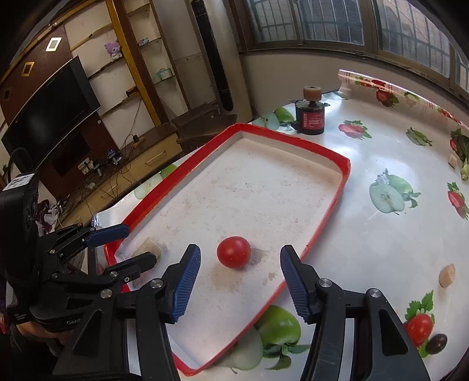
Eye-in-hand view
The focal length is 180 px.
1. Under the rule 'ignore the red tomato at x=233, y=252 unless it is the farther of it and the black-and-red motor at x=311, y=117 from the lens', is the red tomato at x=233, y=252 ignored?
Yes.
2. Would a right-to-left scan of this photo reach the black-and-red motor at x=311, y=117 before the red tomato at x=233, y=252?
Yes.
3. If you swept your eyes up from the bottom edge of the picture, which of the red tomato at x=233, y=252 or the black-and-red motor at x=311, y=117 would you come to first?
The red tomato.
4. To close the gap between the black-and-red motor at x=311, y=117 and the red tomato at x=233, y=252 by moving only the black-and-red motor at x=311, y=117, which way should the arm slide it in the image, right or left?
Left.
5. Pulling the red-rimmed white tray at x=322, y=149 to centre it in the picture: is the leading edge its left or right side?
Left.
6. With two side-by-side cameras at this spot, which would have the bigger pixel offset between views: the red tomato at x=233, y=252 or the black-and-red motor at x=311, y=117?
The red tomato.
